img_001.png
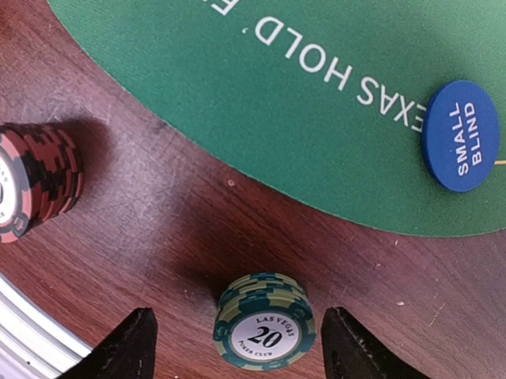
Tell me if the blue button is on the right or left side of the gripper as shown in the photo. right
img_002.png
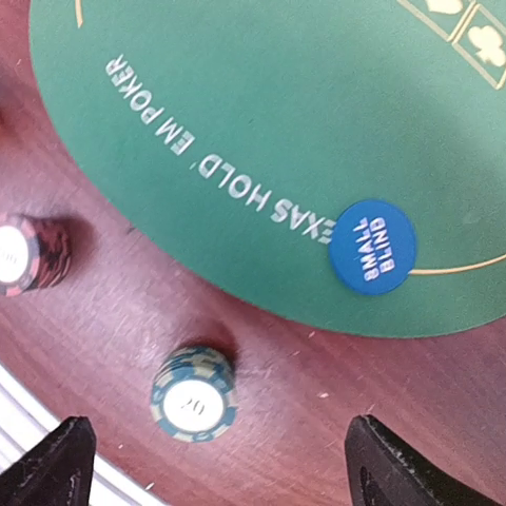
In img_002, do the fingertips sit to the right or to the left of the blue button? left
